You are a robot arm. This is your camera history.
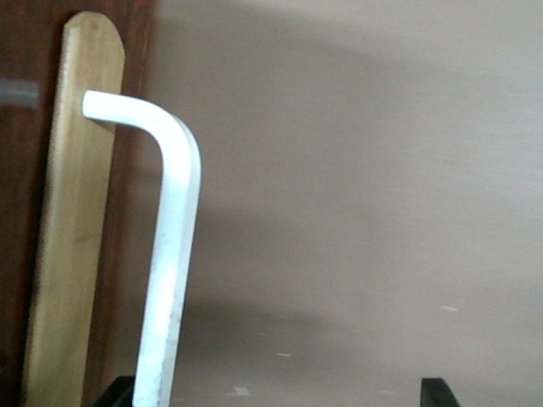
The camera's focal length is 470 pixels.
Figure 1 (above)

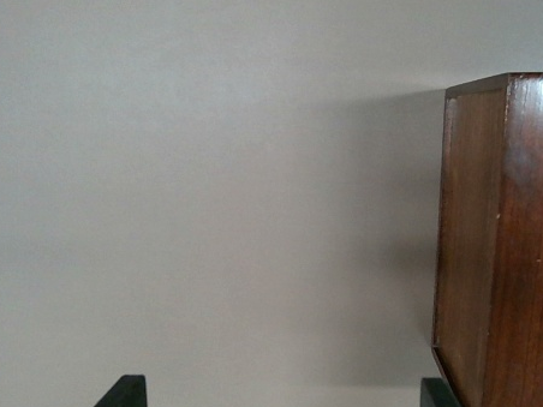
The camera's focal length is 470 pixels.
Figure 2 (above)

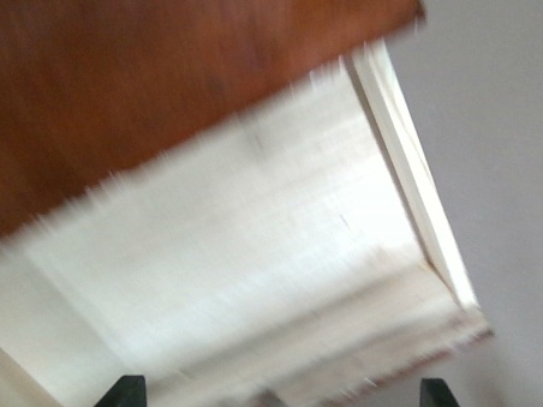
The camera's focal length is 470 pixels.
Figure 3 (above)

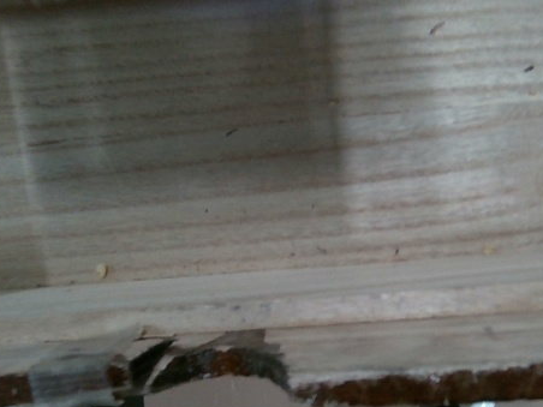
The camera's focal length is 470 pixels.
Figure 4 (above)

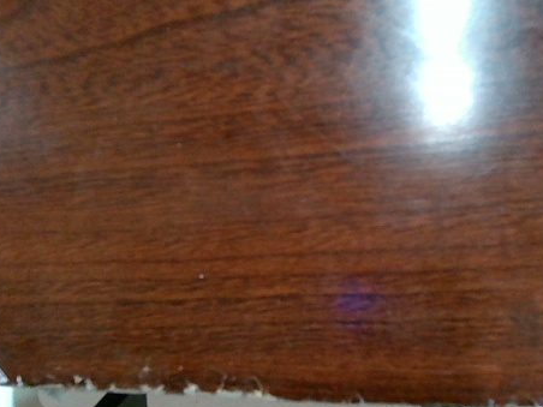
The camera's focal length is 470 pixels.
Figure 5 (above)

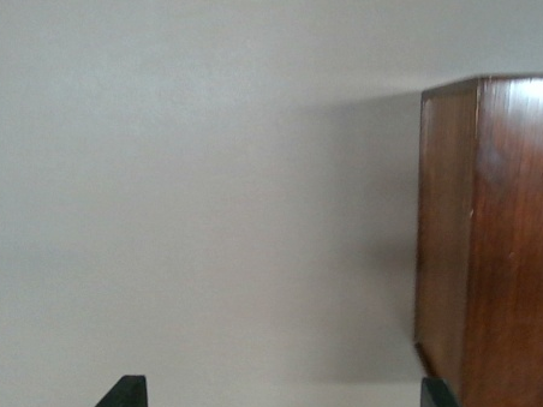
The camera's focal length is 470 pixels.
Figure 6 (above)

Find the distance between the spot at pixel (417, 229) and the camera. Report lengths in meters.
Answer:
0.600 m
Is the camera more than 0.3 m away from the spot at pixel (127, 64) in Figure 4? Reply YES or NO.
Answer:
NO
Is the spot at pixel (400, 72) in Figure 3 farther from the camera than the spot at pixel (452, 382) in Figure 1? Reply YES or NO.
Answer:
YES
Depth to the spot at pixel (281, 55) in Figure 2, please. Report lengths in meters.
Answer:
0.574 m
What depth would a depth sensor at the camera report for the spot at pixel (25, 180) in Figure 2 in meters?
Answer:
0.646 m
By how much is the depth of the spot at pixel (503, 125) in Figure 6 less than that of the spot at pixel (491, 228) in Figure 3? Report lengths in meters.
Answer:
0.062 m
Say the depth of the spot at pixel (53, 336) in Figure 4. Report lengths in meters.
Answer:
0.125 m
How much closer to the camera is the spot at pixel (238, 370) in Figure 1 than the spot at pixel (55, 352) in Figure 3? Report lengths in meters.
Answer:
0.114 m
